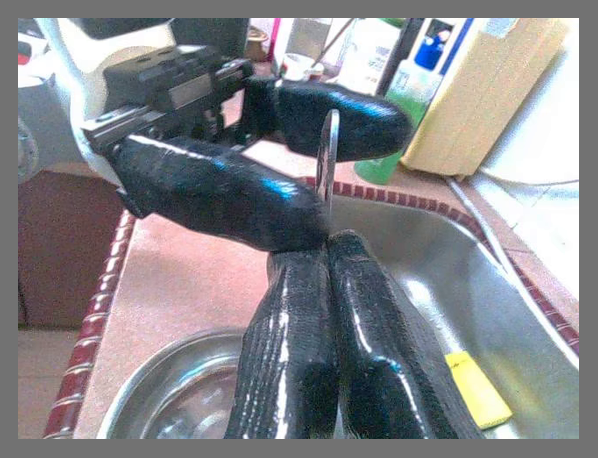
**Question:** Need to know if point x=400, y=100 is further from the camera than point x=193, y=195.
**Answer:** yes

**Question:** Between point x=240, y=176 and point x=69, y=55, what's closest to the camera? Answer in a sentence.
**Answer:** Checking point x=240, y=176 against point x=69, y=55, the one with less depth is point x=240, y=176.

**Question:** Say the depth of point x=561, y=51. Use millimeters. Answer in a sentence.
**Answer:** Point x=561, y=51 sits 501 mm from the camera.

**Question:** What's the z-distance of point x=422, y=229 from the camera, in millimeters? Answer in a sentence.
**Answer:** In this image, the depth of point x=422, y=229 is roughly 559 mm.

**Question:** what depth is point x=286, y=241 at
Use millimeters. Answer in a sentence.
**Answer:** Relative to the camera, point x=286, y=241 sits at a depth of 89 mm.

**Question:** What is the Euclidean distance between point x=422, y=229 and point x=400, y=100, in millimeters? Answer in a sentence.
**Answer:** The vector from point x=422, y=229 to point x=400, y=100 has a length of 203 mm.

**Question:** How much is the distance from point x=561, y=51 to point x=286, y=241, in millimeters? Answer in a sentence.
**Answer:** In the real scene, point x=561, y=51 and point x=286, y=241 are separated by 612 mm, point to point.

